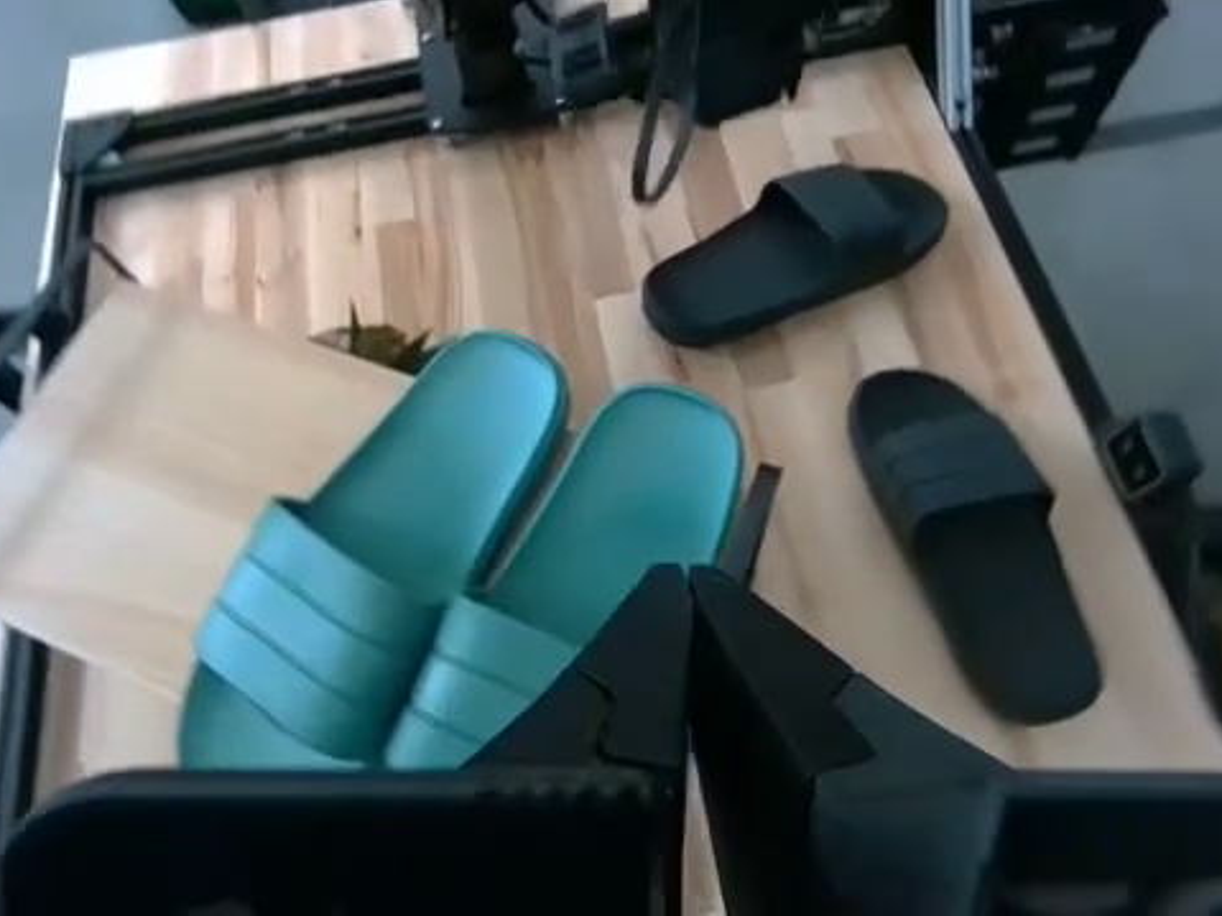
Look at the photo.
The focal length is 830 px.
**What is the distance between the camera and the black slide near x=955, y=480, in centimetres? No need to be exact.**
Approximately 50 centimetres.

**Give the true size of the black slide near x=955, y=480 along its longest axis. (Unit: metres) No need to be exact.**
Approximately 0.24 metres.

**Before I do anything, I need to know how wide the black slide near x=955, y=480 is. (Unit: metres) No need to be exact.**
Approximately 0.09 metres.

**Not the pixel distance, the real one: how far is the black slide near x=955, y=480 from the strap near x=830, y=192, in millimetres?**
Approximately 233 millimetres.

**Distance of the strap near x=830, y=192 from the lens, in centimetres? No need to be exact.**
Approximately 59 centimetres.

